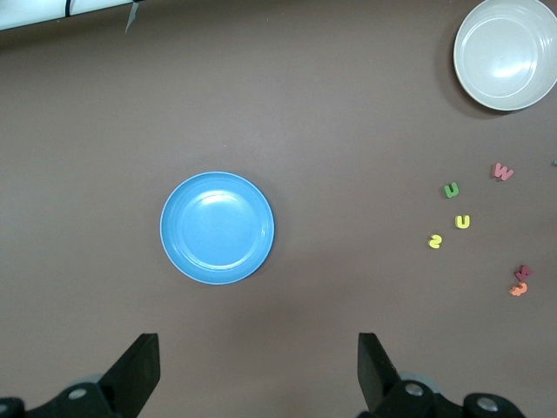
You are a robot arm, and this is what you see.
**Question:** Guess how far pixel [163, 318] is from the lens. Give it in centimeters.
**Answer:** ~61.9 cm

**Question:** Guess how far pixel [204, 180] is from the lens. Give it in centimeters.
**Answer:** ~59.3 cm

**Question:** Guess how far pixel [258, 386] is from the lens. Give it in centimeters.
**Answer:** ~63.3 cm

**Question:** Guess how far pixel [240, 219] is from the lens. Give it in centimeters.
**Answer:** ~60.5 cm

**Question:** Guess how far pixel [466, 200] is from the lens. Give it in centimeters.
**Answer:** ~62.2 cm

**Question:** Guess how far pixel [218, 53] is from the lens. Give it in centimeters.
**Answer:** ~59.2 cm

